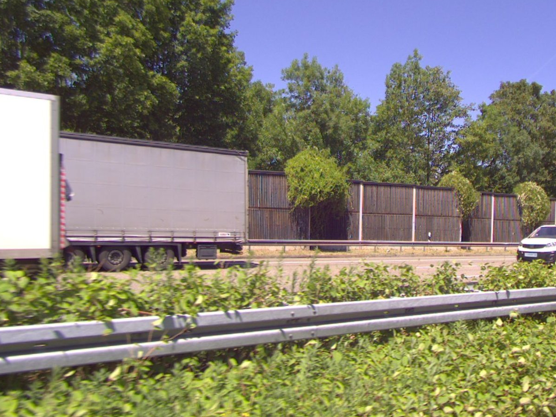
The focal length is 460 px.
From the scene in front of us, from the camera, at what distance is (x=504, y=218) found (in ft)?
112

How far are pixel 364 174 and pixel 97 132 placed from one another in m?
26.1

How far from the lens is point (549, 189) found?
132ft

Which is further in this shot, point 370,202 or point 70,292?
point 370,202

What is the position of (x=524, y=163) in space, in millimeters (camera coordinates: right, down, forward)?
(21386, -3815, 37970)

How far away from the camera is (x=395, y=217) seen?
29.8 meters

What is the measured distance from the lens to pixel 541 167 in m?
38.6

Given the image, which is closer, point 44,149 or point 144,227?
point 44,149

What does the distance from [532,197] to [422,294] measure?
114 ft

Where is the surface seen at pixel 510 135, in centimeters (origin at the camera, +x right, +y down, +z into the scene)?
(1950, -589, 3686)

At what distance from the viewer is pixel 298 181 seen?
25447 mm

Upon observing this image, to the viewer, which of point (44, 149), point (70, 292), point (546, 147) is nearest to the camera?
point (70, 292)

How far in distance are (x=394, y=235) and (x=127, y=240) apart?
24.3 meters

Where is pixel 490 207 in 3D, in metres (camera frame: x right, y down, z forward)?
(16.39, -0.07, 33.84)

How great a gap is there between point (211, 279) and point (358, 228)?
25665mm

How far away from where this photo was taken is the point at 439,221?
3068cm

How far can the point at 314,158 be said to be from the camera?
86.2ft

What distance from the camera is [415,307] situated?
15.4ft

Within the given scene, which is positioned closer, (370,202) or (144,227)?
(144,227)

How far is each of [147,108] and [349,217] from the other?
22.0m

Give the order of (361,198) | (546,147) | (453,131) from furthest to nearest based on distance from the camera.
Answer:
1. (546,147)
2. (453,131)
3. (361,198)

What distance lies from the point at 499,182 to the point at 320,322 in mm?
36752

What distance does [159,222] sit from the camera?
26.0 feet
